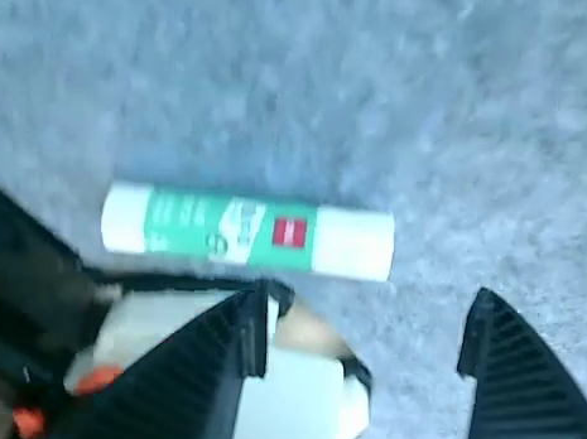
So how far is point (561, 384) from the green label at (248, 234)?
9.1 cm
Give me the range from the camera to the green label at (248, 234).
16.1 cm
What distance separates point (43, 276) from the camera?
19.3 cm
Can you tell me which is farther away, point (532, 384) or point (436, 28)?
point (436, 28)
